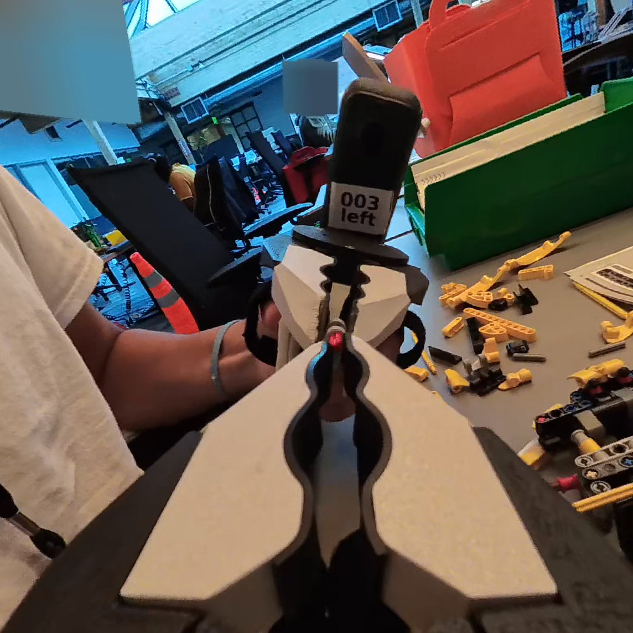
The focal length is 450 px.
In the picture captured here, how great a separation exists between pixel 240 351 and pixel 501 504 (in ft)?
1.063

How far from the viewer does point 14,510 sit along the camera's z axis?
228 millimetres

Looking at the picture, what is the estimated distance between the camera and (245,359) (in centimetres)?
37.7

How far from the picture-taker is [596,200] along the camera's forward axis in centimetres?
48.6

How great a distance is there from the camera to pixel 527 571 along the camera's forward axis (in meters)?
0.059

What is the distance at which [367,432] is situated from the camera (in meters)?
0.099

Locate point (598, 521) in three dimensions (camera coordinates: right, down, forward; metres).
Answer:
(0.129, 0.094, 0.182)

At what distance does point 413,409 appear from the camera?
0.319 feet

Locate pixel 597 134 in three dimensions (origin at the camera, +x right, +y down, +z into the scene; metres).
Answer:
(0.277, -0.171, 0.457)

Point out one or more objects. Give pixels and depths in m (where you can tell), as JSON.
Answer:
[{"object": "small red pin", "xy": [333, 340]}, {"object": "green bin", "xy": [558, 187], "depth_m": 0.481}, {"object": "orange bag", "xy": [483, 55], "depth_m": 0.954}]

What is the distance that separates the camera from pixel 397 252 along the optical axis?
27.5 cm

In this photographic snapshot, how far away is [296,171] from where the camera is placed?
10.635ft
